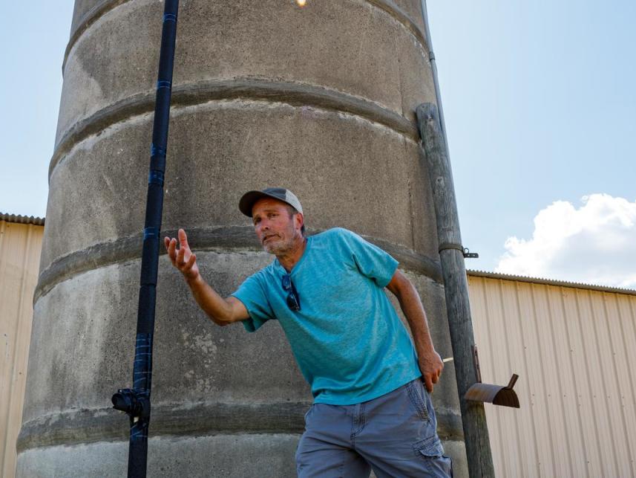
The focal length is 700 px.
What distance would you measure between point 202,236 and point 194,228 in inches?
3.0

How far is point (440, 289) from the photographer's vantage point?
4.51m

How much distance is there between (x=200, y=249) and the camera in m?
3.85

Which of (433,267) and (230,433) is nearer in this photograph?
(230,433)

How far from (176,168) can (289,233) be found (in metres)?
1.20

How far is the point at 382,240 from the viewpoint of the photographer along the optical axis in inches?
165

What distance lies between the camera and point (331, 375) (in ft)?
9.48

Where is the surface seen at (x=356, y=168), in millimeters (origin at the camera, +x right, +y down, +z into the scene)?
(233, -426, 4236)

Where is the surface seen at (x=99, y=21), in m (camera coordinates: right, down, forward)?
(-1.50, -1.49, 4.80)

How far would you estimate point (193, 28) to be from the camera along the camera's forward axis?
171 inches

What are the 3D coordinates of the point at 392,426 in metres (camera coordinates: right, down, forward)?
(0.29, 0.72, 2.70)

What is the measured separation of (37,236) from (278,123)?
836cm

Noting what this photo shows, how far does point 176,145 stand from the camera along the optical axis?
4051 millimetres

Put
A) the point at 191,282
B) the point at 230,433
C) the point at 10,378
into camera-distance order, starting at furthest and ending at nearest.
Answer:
the point at 10,378
the point at 230,433
the point at 191,282

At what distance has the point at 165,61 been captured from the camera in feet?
12.5

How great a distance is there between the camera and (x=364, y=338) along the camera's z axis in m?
2.84

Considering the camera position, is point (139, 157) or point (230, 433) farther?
point (139, 157)

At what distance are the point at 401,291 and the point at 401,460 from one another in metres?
0.72

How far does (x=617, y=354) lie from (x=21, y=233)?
11.3 meters

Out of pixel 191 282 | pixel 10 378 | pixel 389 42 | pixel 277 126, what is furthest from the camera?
pixel 10 378

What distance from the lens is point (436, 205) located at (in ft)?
15.1

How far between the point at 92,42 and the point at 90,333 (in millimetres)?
2086

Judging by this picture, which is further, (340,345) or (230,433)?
(230,433)
